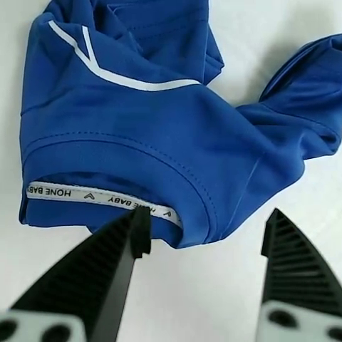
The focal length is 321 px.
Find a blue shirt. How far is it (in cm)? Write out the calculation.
Location: (150, 129)
Endpoints: (22, 98), (338, 146)
Span in the image = sqrt((338 - 22)^2 + (146 - 98)^2) = 320 px
Physical span ≈ 17.9 cm
Distance = focal length * physical span / span in the image = 321 * 17.9 / 320 = 18.0 cm
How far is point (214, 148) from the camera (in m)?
0.175
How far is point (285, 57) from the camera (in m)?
0.193
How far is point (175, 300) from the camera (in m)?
0.228
